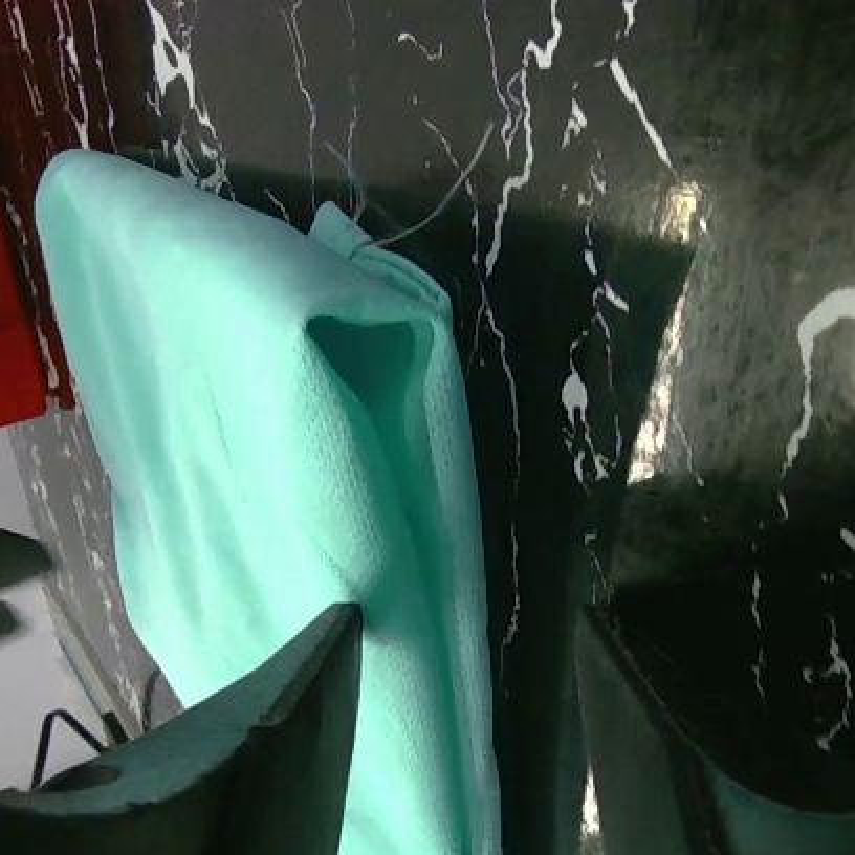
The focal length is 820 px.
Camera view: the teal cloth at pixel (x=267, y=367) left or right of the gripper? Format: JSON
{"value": "left"}
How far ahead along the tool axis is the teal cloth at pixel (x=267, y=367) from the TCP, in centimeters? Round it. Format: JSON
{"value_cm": 3}
